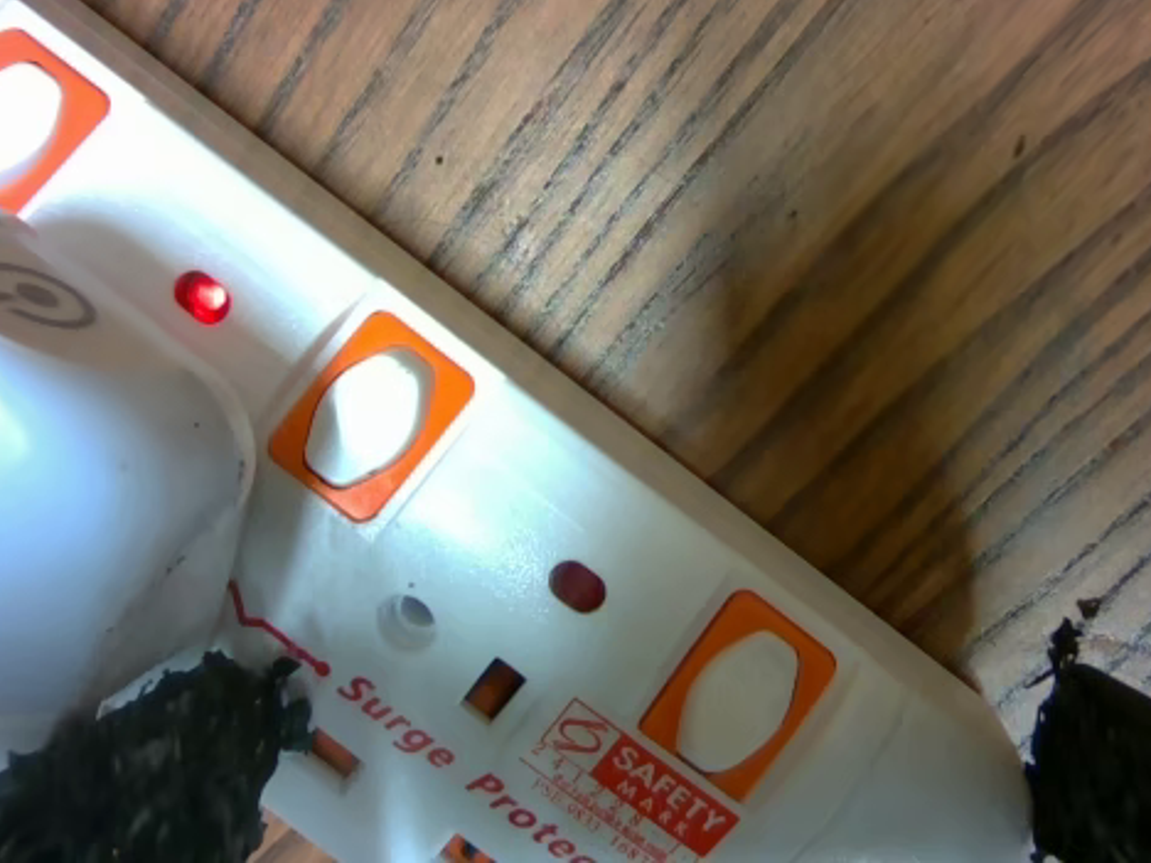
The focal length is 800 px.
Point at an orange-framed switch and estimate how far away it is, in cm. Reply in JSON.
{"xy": [751, 628], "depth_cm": 9.6}
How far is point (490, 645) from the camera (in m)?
0.095
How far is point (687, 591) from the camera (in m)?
0.095
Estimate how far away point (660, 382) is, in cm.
11.3
